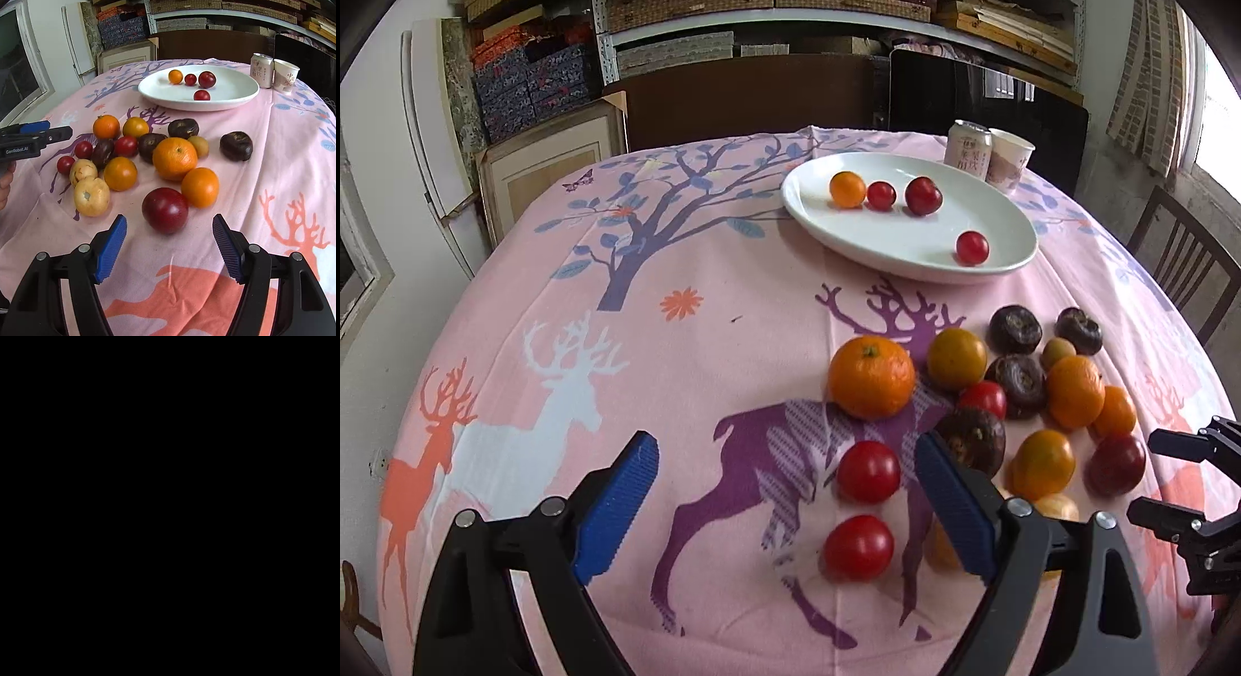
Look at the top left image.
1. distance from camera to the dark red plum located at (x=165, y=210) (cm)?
About 12 centimetres.
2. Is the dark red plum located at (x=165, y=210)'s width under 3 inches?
Yes.
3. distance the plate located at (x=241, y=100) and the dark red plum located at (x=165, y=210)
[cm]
About 21 centimetres.
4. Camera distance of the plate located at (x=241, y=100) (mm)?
About 211 millimetres.
